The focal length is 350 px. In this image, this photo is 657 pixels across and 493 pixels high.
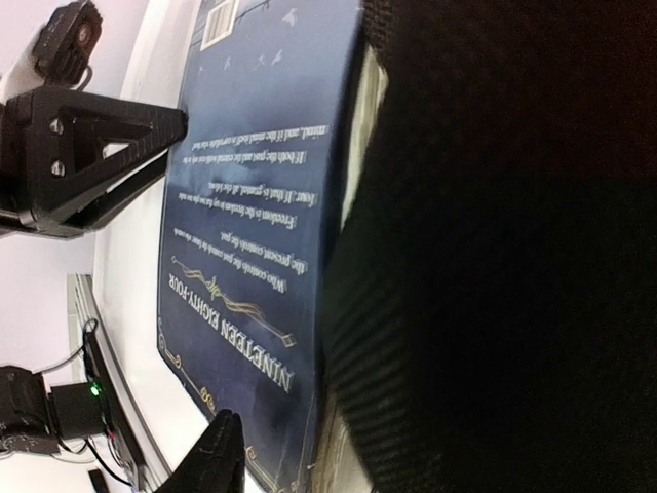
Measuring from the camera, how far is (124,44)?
32.6 centimetres

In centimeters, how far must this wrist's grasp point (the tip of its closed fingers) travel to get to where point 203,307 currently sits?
7.1

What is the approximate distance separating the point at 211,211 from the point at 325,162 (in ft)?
0.207

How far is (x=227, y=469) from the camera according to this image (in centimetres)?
7.6

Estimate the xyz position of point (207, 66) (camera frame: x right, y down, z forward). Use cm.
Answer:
(-5.2, -8.4, 14.4)

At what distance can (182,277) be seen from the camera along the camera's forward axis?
153mm

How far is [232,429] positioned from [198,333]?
6.5 cm

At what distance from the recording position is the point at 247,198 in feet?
0.371

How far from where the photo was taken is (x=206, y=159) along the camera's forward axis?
0.451 ft

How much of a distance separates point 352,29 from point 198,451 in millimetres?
110

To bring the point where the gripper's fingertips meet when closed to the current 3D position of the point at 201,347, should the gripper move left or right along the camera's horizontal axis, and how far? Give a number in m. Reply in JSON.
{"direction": "left", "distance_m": 0.052}

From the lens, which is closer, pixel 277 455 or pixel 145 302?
pixel 277 455

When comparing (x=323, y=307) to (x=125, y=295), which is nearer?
(x=323, y=307)

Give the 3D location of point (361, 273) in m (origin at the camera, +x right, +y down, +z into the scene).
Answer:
(0.009, 0.006, 0.074)

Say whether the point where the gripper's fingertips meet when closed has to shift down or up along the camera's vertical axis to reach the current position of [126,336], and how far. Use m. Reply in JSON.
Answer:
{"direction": "down", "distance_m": 0.033}

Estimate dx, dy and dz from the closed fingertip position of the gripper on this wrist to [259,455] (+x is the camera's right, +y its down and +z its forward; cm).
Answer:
(-2.4, 2.2, 1.4)

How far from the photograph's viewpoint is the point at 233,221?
0.120 meters

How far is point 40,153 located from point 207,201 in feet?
0.287

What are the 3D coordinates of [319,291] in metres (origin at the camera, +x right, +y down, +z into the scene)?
(0.000, 0.011, 0.087)

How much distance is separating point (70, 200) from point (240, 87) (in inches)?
3.58

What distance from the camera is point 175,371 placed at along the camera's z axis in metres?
0.164

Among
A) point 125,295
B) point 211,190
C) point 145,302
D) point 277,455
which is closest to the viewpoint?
point 277,455

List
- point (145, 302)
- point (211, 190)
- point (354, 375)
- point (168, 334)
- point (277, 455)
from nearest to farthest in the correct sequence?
point (354, 375), point (277, 455), point (211, 190), point (168, 334), point (145, 302)

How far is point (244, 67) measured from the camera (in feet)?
0.392

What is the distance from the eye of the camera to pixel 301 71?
0.095 metres

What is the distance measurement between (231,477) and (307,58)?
0.119 meters
